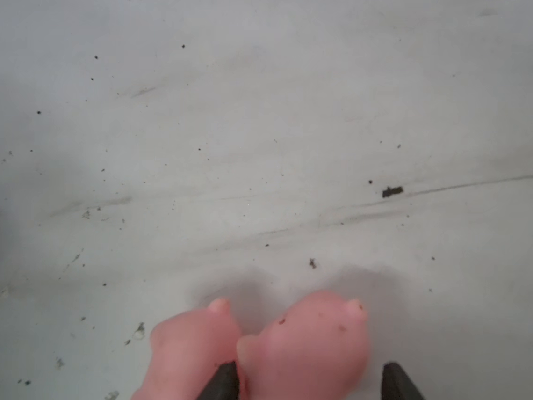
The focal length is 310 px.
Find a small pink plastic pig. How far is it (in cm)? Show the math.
Position in the image: (304, 361)
Opposite edges: (263, 329), (349, 392)
Apparent span = sqrt((349 - 263)^2 + (392 - 329)^2) = 107 px
Physical span: about 3.1 cm
Distance = focal length * physical span / apparent span = 310 * 3.1 / 107 = 9.0 cm
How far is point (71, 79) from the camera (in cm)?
16.8
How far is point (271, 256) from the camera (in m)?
0.124
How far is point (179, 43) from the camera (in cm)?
15.9
